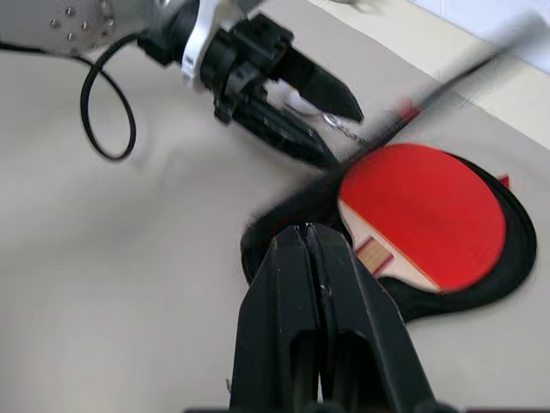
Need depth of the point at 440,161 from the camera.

Approx. 29.8 cm.

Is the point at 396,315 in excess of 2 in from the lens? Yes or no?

Yes.

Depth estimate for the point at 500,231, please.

Approx. 25.6 cm.

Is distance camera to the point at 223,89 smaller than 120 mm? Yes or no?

No.

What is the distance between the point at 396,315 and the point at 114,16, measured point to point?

Approx. 23.5 cm.

